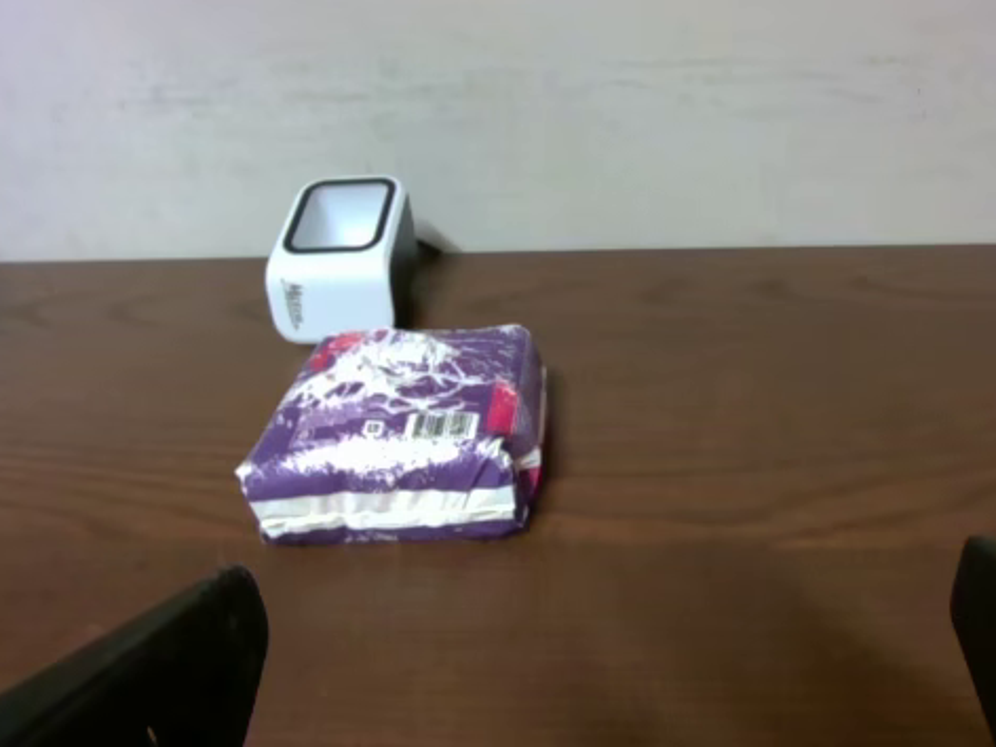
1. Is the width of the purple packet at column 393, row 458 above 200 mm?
no
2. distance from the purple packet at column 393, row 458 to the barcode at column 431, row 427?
22 mm
